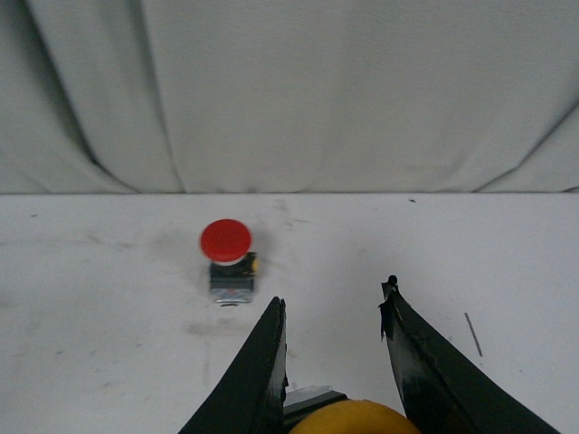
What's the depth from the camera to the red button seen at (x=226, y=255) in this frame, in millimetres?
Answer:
254
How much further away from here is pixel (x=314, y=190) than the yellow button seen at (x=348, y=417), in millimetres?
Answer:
318
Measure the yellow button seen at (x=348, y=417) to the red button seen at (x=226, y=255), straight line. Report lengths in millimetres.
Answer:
195
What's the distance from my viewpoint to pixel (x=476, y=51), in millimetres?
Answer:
256
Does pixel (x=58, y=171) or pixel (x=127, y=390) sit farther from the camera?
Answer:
pixel (x=58, y=171)
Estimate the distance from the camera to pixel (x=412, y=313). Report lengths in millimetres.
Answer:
87
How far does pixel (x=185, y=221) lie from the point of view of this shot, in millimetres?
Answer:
363
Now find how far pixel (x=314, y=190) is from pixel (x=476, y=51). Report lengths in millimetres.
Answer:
191
